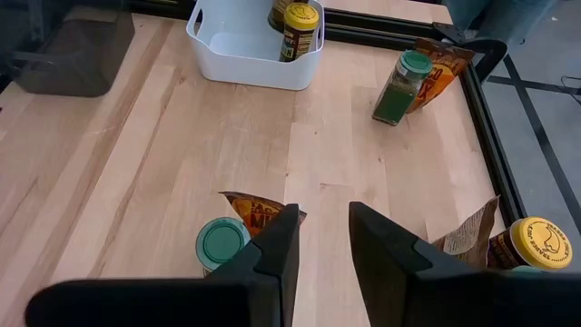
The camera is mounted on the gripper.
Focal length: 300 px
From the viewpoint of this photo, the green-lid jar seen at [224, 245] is 23.7 cm away.
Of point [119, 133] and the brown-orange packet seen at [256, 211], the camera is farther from point [119, 133].
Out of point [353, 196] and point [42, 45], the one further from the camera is point [42, 45].
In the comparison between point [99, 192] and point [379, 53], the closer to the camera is point [99, 192].
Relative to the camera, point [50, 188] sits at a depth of 35.4 cm.
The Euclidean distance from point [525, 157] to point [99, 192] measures 194.4 cm.
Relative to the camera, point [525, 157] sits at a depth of 158.5 cm.
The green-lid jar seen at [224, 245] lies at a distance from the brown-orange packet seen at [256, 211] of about 6.7 cm.
